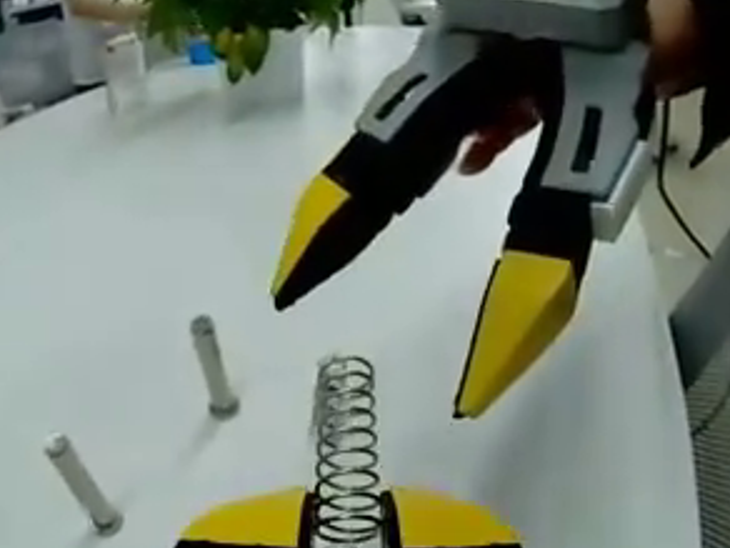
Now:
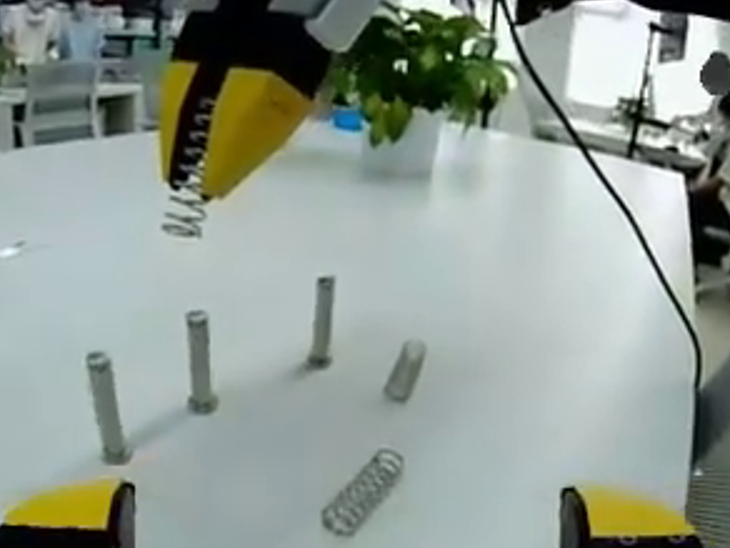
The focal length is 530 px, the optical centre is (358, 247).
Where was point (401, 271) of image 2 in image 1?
hidden
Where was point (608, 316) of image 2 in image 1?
hidden
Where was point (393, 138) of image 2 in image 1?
[253, 70]
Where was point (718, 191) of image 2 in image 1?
hidden
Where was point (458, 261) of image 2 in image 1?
hidden
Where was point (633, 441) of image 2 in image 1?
[620, 414]
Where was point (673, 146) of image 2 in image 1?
hidden
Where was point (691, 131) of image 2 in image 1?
out of view
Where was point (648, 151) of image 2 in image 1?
hidden
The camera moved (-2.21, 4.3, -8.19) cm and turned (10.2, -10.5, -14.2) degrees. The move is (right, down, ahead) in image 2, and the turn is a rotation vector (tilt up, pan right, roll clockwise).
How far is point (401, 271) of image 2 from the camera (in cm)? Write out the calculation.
Same point in image 1: hidden, so can't triangulate
Depth ≈ 51.1 cm
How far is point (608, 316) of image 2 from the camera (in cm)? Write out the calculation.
Same point in image 1: hidden, so can't triangulate
Depth ≈ 44.6 cm
